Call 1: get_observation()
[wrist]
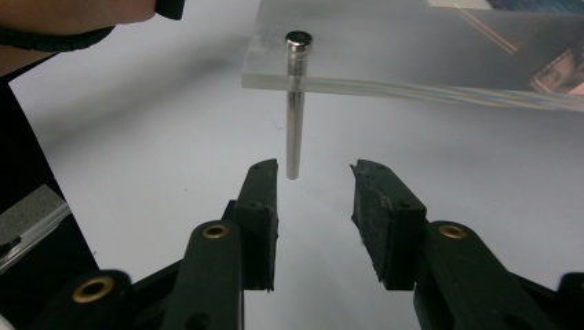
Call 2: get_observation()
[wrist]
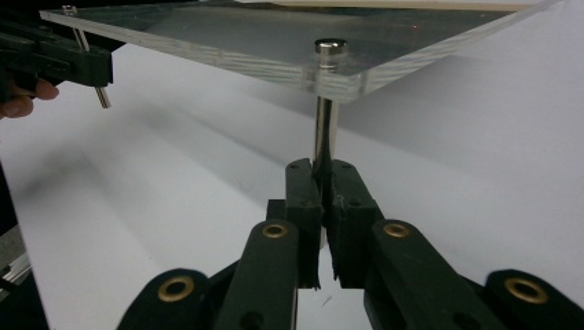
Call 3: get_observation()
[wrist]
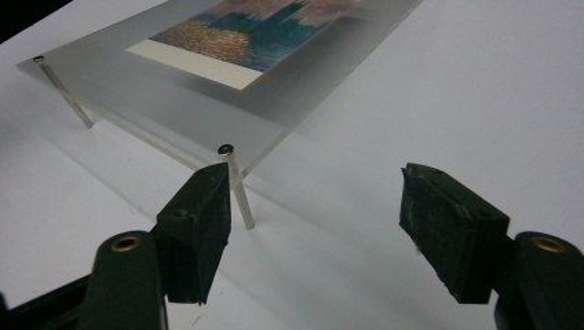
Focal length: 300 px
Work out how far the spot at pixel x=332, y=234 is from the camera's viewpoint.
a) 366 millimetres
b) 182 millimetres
b)
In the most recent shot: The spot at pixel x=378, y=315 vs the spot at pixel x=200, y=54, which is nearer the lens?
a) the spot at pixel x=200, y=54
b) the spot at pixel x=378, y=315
b)
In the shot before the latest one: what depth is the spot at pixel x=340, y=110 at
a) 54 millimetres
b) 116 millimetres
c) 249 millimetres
c)
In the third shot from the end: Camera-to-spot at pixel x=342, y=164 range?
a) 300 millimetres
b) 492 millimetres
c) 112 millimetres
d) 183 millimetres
d)
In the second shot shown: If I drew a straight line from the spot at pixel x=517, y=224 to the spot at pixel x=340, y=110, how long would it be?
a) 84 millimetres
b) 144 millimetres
b)
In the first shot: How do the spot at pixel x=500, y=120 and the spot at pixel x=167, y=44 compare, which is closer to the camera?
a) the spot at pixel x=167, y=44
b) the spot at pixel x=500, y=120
b)
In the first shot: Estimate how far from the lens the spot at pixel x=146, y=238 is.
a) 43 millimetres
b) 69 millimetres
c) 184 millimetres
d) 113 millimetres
c)
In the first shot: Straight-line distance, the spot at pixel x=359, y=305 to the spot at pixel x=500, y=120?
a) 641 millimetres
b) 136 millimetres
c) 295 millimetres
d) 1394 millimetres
b)
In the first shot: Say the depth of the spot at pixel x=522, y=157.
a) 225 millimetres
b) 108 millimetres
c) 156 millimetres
c)
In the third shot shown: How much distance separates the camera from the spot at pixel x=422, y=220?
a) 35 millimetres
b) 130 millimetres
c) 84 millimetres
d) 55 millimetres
c)
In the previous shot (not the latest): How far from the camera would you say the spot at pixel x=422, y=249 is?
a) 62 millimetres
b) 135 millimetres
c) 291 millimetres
a)
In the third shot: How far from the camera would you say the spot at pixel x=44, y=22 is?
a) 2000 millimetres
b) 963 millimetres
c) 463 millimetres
c)
